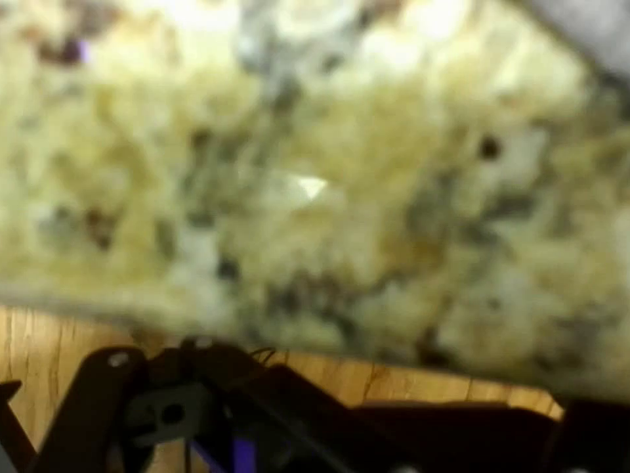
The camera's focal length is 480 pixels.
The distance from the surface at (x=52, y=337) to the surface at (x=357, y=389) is 63.1 centimeters.
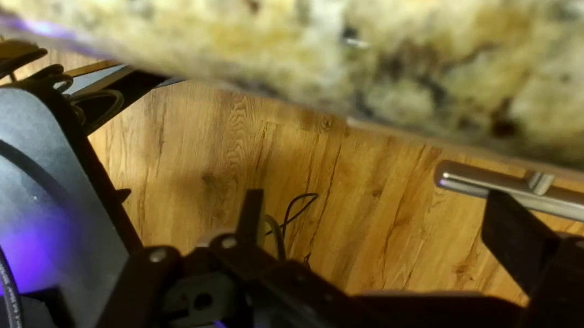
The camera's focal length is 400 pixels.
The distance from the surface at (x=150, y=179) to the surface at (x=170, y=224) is 13.9 centimeters.
